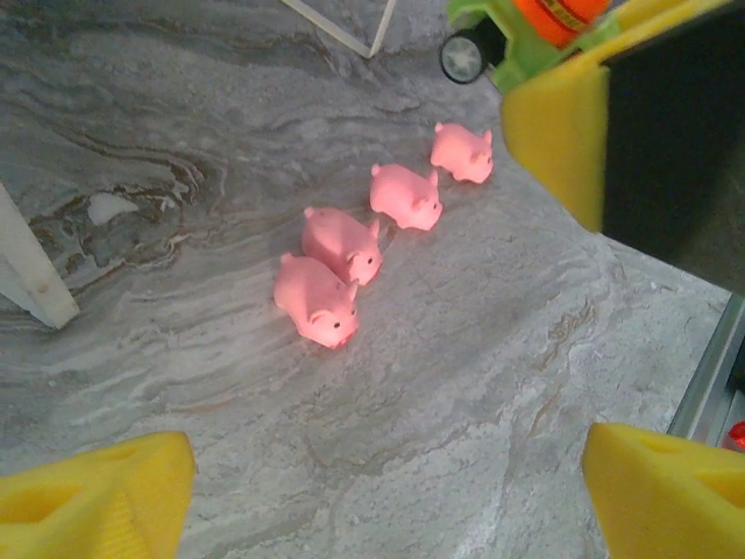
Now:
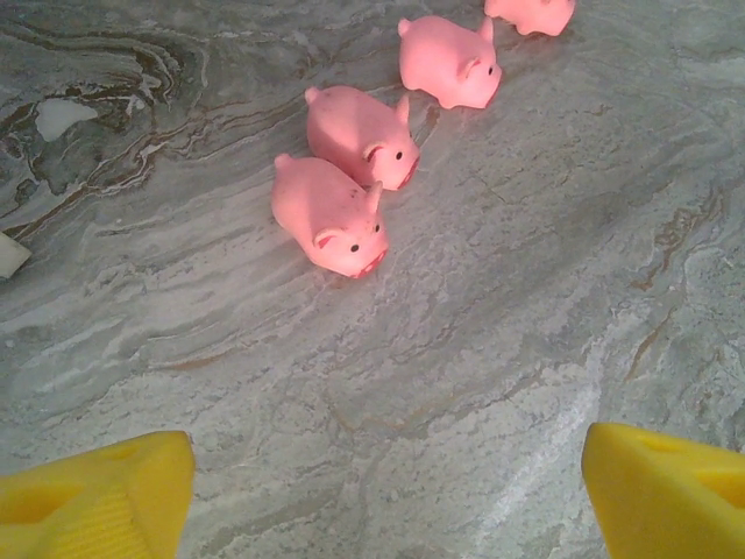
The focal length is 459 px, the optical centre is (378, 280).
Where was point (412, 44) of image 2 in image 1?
[381, 182]
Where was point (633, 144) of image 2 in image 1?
[533, 265]
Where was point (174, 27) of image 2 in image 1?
[201, 148]
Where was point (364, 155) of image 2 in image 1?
[347, 259]
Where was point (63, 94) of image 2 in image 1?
[111, 191]
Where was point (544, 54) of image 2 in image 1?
[471, 195]
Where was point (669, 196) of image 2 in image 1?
[558, 303]
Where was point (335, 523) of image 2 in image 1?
[310, 541]
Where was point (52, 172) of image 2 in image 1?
[98, 249]
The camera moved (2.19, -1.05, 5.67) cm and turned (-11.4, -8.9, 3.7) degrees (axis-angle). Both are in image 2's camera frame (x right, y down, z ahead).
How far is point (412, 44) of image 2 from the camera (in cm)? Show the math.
Match in image 1: (381, 182)
Lens distortion: small
Without the rotation = (381, 182) rotated by (11.4, 8.9, -3.7) degrees = (446, 76)
Shift in x = 446 − 412 = 34 px
Pixels from centre = 446 − 378 = 68 px
Depth = (focal length × move right − pixels from centre × move ahead) ÷ shift = (459 × 2.19 − 68 × 5.67) ÷ 34 = (1005.21 − 385.56) ÷ 34 = 619.65 ÷ 34 = 18.2 cm
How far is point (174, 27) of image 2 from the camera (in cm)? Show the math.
Match in image 1: (201, 148)
Lens distortion: small
Without the rotation = (201, 148) rotated by (11.4, 8.9, -3.7) degrees = (258, 61)
Shift in x = 258 − 174 = 84 px
Pixels from centre = 258 − 378 = -120 px
Depth = (focal length × move right − pixels from centre × move ahead) ÷ shift = (459 × 2.19 − (-120) × 5.67) ÷ 84 = (1005.21 − (-680.4)) ÷ 84 = 1685.61 ÷ 84 = 20.1 cm
